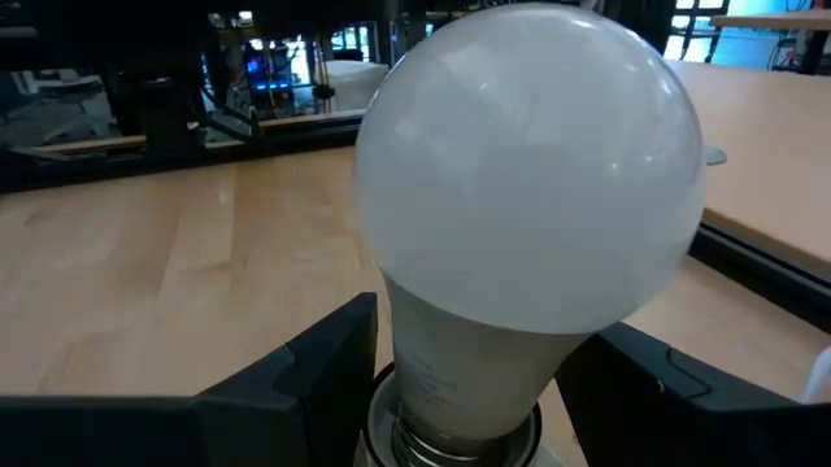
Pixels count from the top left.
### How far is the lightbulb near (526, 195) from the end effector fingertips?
6.1 cm

